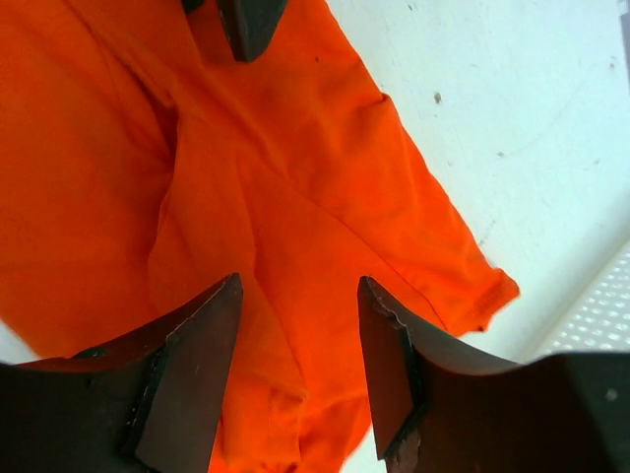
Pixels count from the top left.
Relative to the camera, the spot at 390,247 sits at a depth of 8.4in.
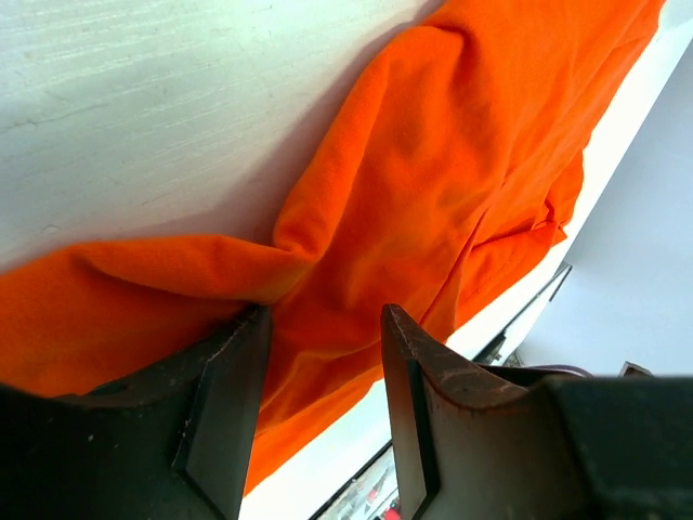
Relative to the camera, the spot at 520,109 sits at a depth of 6.4in.
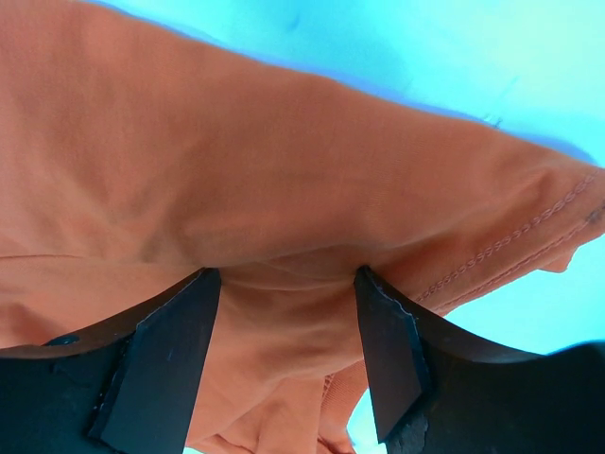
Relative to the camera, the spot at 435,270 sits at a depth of 5.3in.
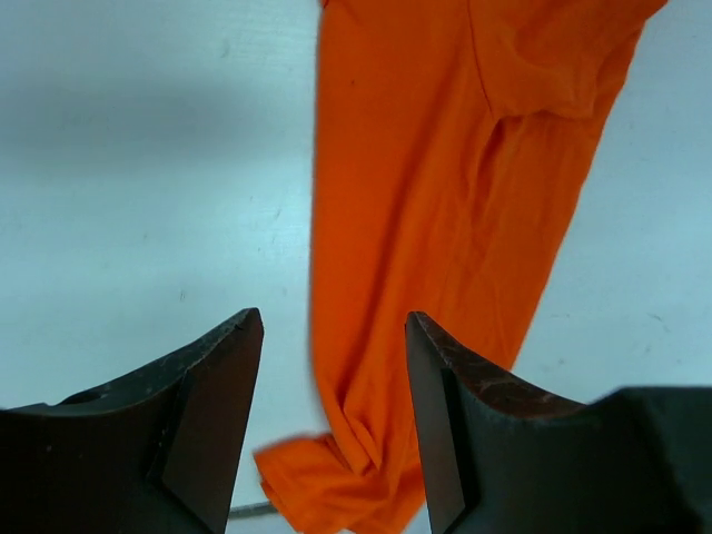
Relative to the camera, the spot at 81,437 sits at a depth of 2.1in.
